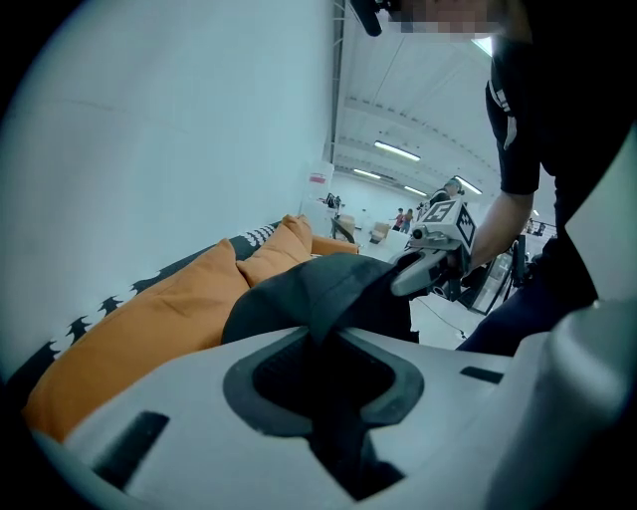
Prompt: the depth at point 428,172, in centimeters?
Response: 340

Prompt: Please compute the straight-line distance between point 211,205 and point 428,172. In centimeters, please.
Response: 511

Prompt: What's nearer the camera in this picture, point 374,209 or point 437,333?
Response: point 437,333

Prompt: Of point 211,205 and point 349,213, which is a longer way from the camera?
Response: point 349,213

